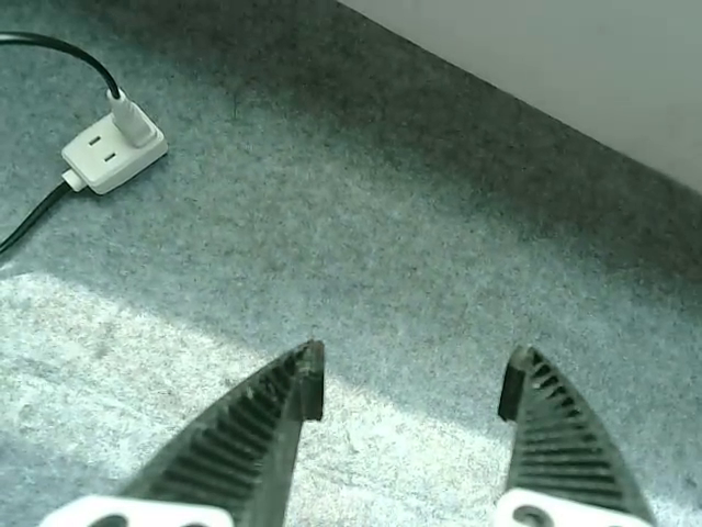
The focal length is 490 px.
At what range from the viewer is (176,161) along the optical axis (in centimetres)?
30.4

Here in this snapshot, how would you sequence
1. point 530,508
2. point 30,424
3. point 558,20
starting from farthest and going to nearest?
1. point 558,20
2. point 30,424
3. point 530,508

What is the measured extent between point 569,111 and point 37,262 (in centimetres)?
36.8

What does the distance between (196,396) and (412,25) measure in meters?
0.28

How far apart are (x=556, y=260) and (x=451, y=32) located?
178mm

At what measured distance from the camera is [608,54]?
0.32 metres

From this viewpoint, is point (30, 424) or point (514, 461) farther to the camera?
point (30, 424)

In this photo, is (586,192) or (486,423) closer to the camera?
(486,423)

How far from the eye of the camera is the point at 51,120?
289 millimetres

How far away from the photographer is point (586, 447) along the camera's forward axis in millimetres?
90

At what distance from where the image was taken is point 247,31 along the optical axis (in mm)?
335

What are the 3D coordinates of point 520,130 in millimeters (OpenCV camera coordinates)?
(119, -103, 379)

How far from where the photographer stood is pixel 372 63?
0.36 m

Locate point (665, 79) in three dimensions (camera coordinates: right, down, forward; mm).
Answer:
(195, -120, 321)

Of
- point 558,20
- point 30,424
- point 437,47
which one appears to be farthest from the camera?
point 437,47

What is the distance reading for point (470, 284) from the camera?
1.111 feet

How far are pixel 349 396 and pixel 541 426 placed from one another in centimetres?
21.4

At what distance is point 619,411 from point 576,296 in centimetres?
8.4

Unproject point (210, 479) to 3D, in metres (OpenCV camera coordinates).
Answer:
(-0.026, 0.036, 0.082)

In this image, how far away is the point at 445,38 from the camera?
0.35 m

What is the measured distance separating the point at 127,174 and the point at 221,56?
102mm

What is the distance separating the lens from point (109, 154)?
0.903 feet

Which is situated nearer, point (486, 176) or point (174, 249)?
point (174, 249)
